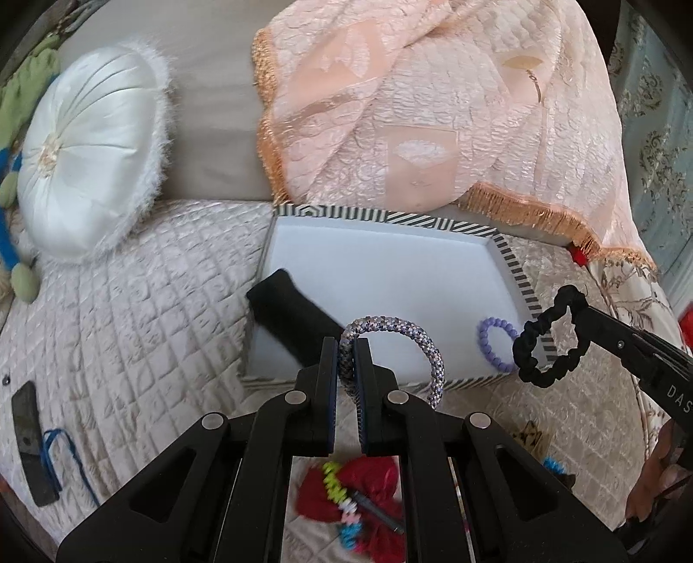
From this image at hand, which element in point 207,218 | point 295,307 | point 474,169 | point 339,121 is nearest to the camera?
point 295,307

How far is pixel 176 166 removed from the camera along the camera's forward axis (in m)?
0.371

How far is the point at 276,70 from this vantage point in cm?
27.7

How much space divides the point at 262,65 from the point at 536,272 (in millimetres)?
534

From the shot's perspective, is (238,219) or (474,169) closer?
(474,169)

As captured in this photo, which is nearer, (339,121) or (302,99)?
(302,99)

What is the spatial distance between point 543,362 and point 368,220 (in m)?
0.292

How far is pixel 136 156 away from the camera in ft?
0.789

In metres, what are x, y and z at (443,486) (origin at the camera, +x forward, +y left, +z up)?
(0.044, -0.023, -0.045)

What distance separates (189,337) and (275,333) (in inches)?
3.77

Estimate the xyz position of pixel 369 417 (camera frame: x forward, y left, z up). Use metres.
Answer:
(0.072, -0.008, -0.040)

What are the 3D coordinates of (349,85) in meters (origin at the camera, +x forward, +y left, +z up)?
(0.265, -0.008, 0.246)

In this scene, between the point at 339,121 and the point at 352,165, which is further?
the point at 352,165

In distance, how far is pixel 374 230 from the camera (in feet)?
1.182

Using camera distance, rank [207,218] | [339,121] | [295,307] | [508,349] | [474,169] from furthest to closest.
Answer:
[207,218]
[474,169]
[339,121]
[508,349]
[295,307]

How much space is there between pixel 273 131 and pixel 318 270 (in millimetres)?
191

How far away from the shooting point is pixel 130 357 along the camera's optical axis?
21.0cm

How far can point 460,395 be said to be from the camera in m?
0.230

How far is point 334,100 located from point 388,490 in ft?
1.320

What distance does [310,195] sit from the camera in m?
0.363

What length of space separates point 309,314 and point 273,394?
0.078 meters

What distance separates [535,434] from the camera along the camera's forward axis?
0.173m

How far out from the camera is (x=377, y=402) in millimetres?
78
